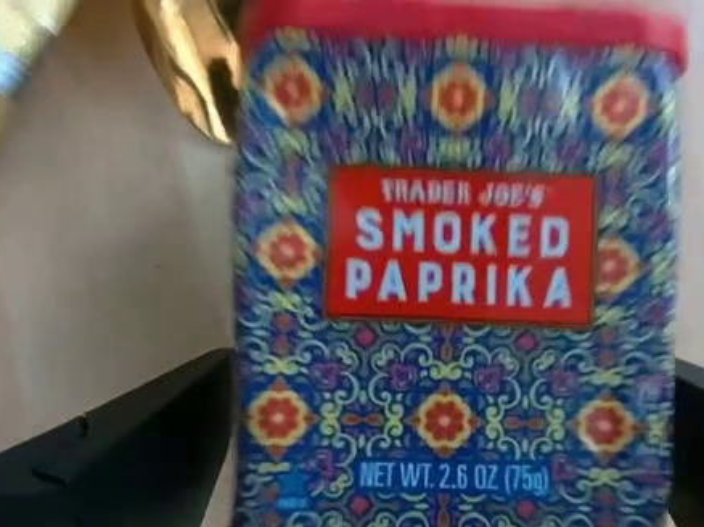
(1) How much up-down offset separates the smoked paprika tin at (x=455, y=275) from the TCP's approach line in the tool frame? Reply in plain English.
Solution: In the gripper frame, the vertical correction needed to align with the smoked paprika tin is 3.3 centimetres up.
